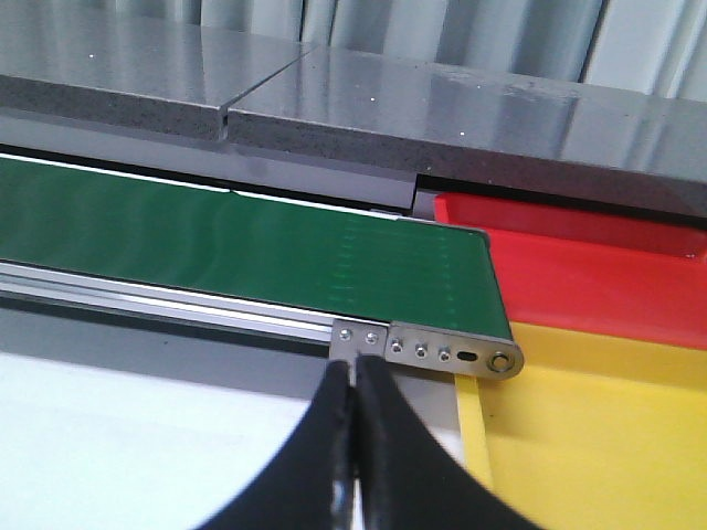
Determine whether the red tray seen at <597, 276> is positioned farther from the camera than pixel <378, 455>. Yes
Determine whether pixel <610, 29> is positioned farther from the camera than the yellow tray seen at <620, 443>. Yes
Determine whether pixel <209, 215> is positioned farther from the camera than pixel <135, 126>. No
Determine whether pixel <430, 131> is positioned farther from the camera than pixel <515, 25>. No
